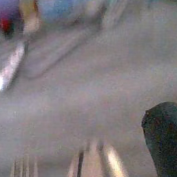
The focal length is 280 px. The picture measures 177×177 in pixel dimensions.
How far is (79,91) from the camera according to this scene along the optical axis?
25.8 cm

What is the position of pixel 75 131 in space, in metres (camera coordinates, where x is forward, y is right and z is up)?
(0.214, -0.010, -0.033)

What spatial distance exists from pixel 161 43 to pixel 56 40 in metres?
0.122

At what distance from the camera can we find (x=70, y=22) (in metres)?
0.383

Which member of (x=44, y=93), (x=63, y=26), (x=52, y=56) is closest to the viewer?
(x=44, y=93)

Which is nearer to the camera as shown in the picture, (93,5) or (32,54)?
(32,54)

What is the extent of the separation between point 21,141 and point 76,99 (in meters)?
0.063

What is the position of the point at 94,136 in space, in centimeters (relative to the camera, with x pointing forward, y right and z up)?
(20.7, 0.4, -3.5)

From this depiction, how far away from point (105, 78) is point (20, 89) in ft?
0.273

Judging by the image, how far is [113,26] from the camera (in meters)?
0.360

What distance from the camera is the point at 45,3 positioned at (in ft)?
1.428

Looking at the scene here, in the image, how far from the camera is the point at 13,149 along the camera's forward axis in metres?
0.204

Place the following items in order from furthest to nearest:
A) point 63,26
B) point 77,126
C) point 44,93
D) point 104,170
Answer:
point 63,26 → point 44,93 → point 77,126 → point 104,170

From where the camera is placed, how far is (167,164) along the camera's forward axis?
0.303 ft

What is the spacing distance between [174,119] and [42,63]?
0.765 ft

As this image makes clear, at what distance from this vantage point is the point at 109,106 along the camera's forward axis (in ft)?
0.772

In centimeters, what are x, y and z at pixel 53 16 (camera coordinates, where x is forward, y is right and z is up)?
(40.3, -5.1, 10.4)

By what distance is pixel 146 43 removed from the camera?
1.033 ft

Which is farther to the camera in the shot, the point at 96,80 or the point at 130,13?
the point at 130,13

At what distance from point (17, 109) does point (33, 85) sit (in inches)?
1.45

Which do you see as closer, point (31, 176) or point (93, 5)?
point (31, 176)

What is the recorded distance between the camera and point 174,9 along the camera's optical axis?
0.374 meters

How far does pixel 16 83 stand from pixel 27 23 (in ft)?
0.480
